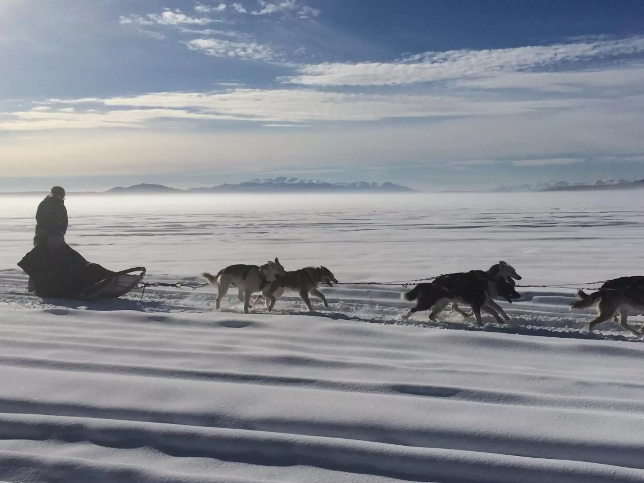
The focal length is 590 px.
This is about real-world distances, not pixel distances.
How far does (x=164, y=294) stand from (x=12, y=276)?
4262 mm

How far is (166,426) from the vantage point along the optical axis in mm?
4031

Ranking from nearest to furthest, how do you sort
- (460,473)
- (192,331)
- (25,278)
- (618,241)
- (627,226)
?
(460,473) → (192,331) → (25,278) → (618,241) → (627,226)

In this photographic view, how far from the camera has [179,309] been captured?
8562 millimetres

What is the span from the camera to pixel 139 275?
9783 millimetres

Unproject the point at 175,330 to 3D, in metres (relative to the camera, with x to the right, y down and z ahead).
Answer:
(-1.69, 1.03, 7.02)

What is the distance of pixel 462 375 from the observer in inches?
196

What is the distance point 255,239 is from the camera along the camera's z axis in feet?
76.9

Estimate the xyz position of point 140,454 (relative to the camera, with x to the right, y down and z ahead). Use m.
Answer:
(-1.10, 1.30, 3.73)

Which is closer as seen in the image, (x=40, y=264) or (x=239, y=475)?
(x=239, y=475)

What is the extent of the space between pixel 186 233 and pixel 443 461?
2451 centimetres

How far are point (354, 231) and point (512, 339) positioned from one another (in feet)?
65.3

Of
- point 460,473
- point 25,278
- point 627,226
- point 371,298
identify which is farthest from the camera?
point 627,226

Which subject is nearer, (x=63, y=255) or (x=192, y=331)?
(x=192, y=331)

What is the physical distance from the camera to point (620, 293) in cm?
660

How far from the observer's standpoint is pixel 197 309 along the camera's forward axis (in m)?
8.59

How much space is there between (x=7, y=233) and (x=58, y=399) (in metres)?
27.0

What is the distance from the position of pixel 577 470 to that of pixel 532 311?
4.82 metres

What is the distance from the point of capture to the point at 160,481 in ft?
11.0

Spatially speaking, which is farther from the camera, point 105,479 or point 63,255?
point 63,255

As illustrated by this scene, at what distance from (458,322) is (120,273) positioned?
5.28 metres

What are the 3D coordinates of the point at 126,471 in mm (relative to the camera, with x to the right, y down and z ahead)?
(-1099, 1299, 3471)

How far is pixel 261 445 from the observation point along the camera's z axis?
3.74m
